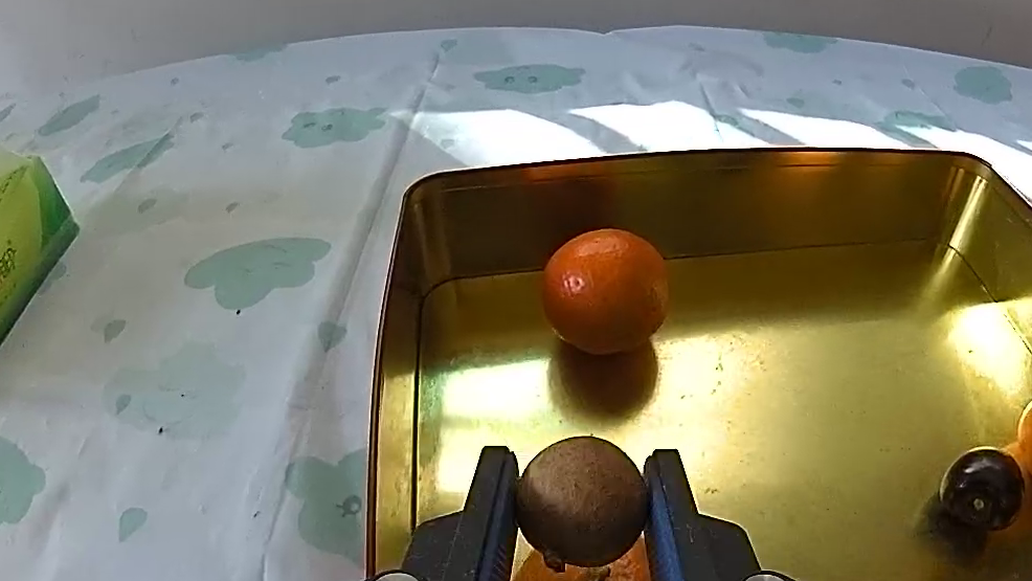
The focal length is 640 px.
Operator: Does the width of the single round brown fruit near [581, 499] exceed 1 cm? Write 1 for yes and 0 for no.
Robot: 1
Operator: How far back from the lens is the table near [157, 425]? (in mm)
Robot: 192 mm
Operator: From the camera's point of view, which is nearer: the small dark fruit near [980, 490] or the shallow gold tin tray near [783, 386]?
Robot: the small dark fruit
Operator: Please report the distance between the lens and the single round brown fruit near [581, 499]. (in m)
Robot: 0.106 m
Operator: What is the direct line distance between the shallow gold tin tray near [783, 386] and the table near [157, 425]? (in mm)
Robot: 221 mm
